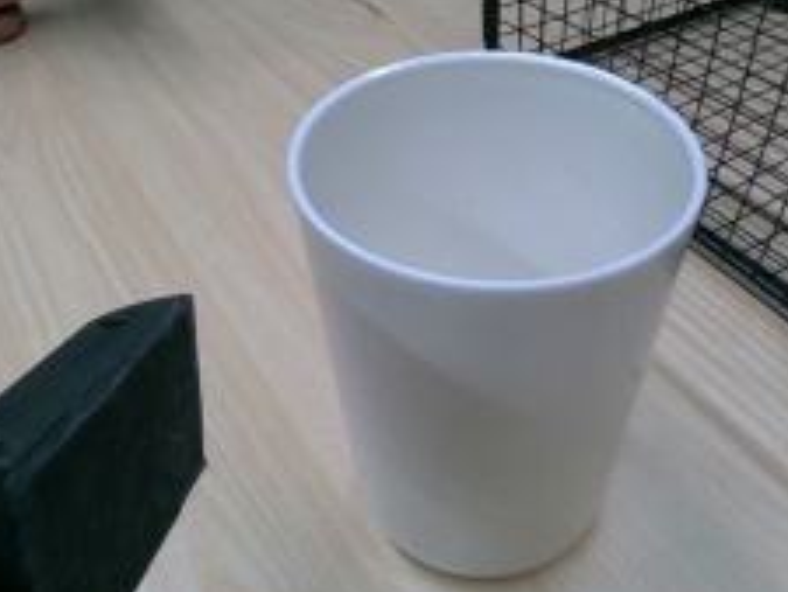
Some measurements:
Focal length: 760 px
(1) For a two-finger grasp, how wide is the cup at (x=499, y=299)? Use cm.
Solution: 6.4 centimeters.
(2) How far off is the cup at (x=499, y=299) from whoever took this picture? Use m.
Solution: 0.111 meters.
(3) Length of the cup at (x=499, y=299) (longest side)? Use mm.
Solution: 113 millimeters.
